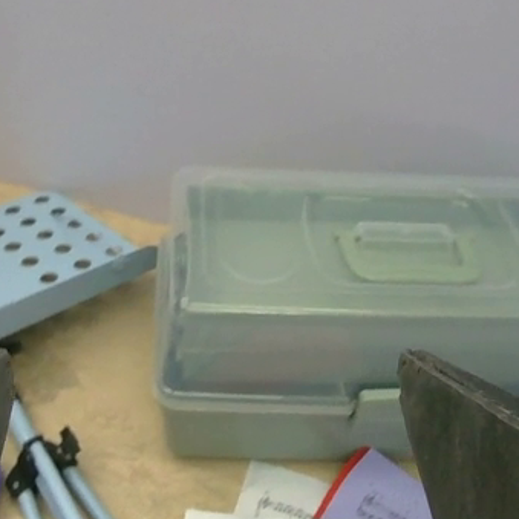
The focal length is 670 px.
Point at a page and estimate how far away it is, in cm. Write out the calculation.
Pixel: (282, 495)
Edge pixels: (244, 485), (315, 509)
Size in pixels = √((315 − 244)² + (509 − 485)²) = 75 px
Actual size ≈ 6.7 cm
Depth = focal length × actual size ÷ size in pixels = 670 × 6.7 ÷ 75 = 59.9 cm
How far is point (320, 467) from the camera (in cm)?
62.7
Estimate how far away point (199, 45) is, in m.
0.722
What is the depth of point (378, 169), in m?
0.737
